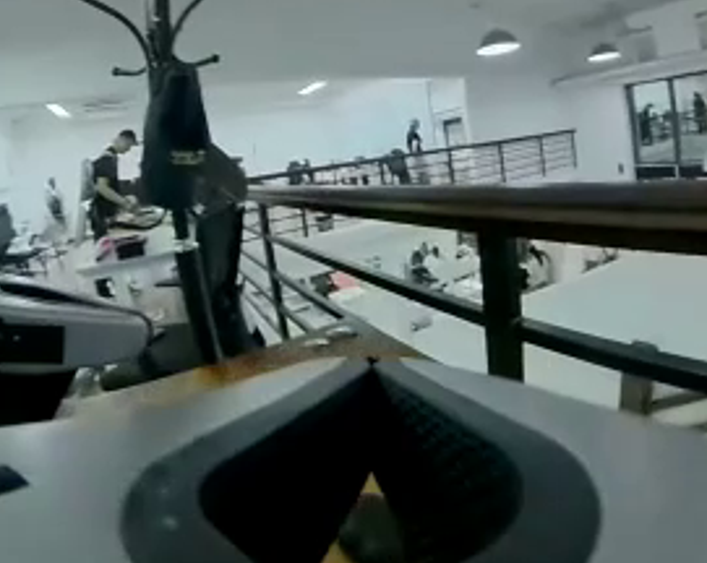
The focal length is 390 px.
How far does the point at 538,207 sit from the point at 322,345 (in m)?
0.500

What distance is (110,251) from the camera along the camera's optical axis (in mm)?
1972

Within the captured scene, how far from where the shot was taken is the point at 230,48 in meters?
3.738

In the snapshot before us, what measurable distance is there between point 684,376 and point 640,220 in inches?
8.10

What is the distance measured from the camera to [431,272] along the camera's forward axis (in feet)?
17.280

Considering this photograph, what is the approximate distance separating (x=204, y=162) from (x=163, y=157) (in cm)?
9.3

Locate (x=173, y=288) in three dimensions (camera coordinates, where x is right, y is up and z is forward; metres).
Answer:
(-0.884, -0.061, 1.894)

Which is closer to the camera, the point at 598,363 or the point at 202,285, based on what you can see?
the point at 598,363

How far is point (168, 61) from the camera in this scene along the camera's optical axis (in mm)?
640

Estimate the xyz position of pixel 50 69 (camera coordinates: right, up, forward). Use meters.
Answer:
(-3.230, 1.982, 3.109)

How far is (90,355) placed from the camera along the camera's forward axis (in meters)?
0.183

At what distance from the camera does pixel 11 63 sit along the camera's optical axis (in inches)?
113.29

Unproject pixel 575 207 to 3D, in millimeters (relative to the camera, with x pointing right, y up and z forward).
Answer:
(282, 82, 451)

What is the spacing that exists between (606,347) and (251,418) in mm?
553

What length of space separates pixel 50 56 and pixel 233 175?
4.163 metres

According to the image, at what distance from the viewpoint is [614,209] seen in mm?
406

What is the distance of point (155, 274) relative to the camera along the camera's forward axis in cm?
198.5

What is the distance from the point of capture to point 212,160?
732 millimetres
